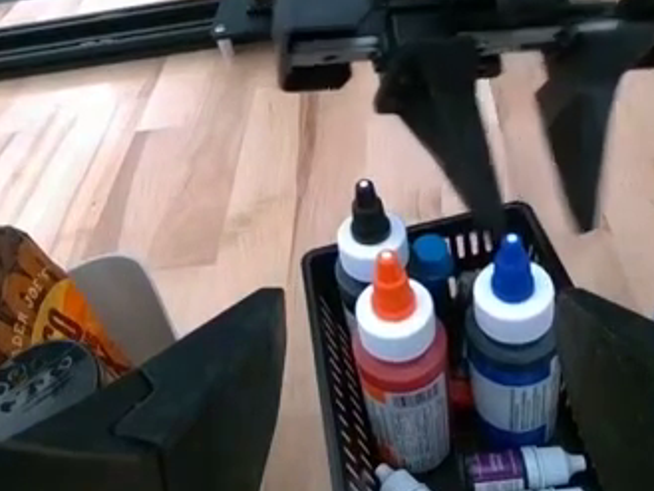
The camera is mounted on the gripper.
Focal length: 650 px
### Given a 0.018m finger opening, is the orange-tipped bottle near x=398, y=336 narrow enough? Return a boolean.
false

### To bring the snack packet over to the black-tipped bottle near x=372, y=231, does the robot need to move it down or up in the image?
up

### Going by the image alone, is the snack packet on the right or the left of the orange-tipped bottle near x=398, y=336?
left

